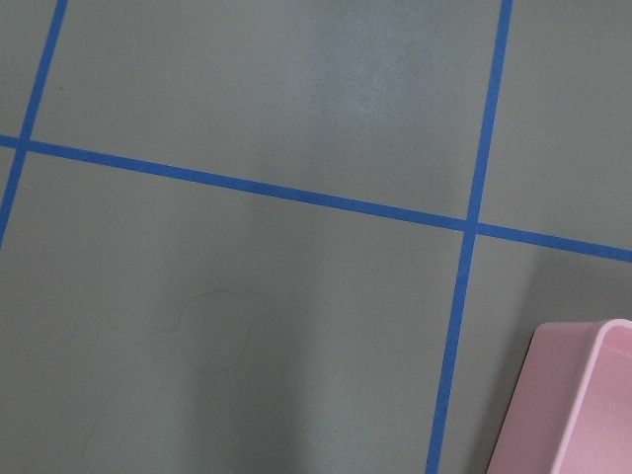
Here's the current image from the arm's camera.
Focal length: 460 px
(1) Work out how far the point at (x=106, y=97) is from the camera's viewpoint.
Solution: approximately 0.409 m
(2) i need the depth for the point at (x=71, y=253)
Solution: approximately 0.396 m
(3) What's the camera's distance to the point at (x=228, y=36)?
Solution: approximately 0.412 m
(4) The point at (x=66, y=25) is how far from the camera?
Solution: approximately 0.417 m
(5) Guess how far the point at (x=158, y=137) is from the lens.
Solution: approximately 0.404 m
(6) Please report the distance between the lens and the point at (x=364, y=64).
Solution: approximately 0.407 m
